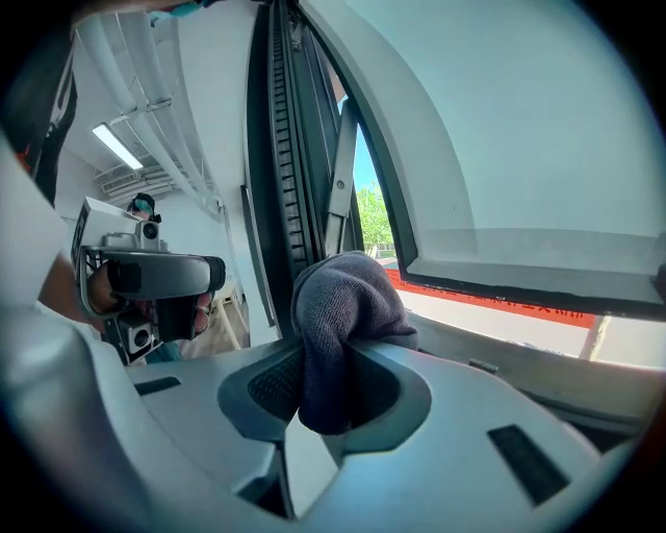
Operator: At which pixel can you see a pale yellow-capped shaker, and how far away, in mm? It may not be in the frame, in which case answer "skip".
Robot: skip
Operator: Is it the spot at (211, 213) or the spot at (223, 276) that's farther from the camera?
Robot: I'd go with the spot at (211, 213).
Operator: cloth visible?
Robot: Yes.
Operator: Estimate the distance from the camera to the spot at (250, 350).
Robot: Looks like 76 mm.
